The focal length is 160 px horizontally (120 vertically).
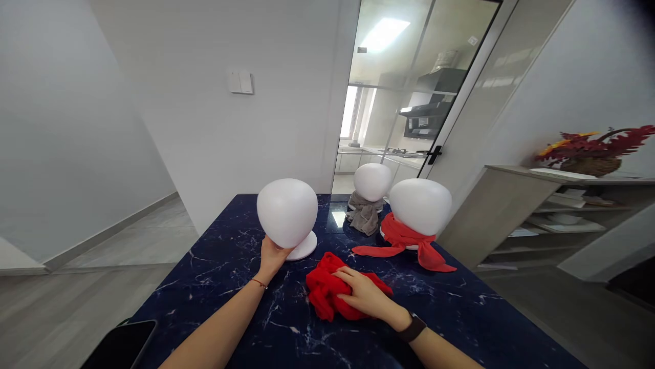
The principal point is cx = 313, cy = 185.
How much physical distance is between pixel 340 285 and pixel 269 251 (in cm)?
19.5

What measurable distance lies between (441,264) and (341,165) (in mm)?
2975

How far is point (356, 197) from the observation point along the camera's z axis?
72.4cm

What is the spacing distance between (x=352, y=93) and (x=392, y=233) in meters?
3.567

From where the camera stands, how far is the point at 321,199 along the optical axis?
0.839 meters

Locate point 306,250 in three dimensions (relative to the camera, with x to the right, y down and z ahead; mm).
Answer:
(-22, 255, 470)

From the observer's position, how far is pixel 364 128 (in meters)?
3.073

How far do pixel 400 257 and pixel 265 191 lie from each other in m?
0.481

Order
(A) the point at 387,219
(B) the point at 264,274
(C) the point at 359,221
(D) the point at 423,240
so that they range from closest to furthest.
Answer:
(B) the point at 264,274, (D) the point at 423,240, (A) the point at 387,219, (C) the point at 359,221

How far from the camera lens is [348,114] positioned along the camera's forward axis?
3309 mm

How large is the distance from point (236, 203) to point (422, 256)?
2.546 feet

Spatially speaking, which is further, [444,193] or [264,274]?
[444,193]

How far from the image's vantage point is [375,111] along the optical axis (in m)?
2.795

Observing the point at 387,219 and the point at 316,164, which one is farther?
the point at 316,164

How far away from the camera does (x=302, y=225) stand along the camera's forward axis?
1.240 ft

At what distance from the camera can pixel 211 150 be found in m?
1.243

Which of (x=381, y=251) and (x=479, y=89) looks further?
(x=479, y=89)

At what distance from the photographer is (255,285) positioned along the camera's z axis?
34.3 cm

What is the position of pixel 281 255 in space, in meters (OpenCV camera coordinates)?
(-0.083, 0.236, 0.403)

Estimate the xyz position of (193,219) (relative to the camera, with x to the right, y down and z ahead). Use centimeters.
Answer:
(-77.5, 29.4, 102.0)

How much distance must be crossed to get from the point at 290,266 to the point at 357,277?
0.187 metres

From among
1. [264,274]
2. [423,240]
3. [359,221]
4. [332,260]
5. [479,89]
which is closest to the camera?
[264,274]

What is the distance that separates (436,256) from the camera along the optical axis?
0.441m
